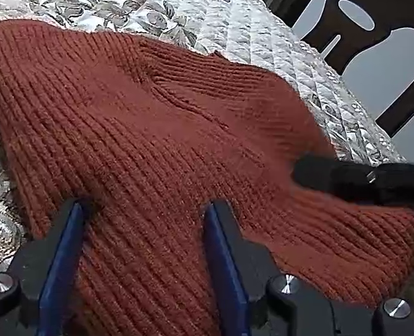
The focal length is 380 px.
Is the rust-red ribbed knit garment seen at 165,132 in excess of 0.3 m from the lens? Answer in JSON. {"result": false}
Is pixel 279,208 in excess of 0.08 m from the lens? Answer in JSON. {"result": true}
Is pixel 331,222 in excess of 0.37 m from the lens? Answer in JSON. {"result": false}
